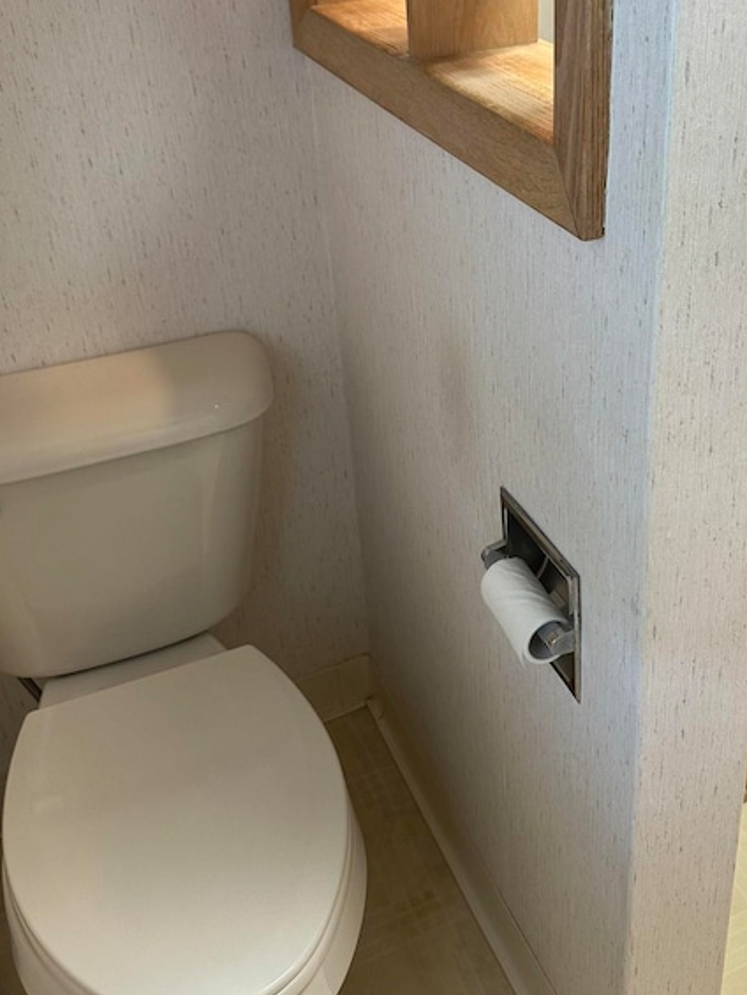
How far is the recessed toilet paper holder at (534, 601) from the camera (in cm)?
108.0
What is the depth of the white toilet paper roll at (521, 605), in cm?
103.4
